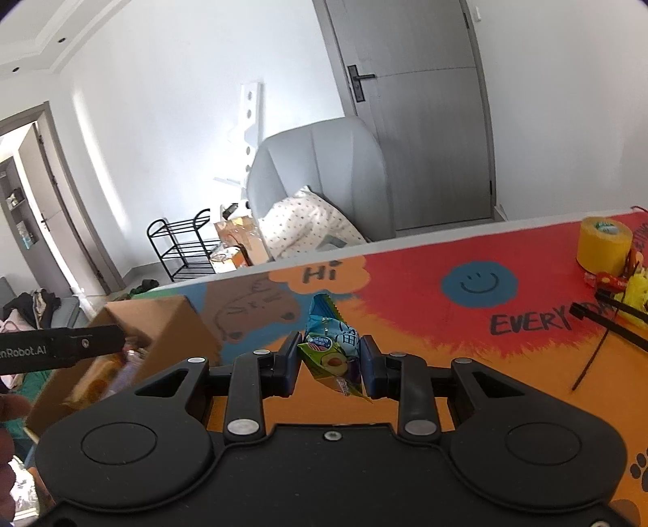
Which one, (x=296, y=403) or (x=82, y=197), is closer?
(x=296, y=403)

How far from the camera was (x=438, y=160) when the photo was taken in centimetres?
170.4

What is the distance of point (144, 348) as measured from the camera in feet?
1.041

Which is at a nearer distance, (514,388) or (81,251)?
(514,388)

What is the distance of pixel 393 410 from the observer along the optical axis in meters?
0.228

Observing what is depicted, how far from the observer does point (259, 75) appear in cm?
153.6

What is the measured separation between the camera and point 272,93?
5.240ft

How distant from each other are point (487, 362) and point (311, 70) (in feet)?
5.867

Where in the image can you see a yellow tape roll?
(603, 247)

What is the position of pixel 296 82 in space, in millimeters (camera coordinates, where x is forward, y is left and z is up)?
(1547, 215, 1102)

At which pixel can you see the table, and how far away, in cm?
[425,263], 39.2 cm

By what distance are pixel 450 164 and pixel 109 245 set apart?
2965 mm

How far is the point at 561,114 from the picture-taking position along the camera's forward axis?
2.421 ft

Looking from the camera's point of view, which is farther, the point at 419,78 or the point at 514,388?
the point at 419,78

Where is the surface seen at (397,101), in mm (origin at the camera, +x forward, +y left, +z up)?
(1544, -374, 969)

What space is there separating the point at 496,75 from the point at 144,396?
5.819 feet

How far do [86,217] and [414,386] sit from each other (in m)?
3.076

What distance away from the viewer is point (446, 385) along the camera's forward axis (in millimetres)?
84

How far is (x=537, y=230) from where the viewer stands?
1.253 ft
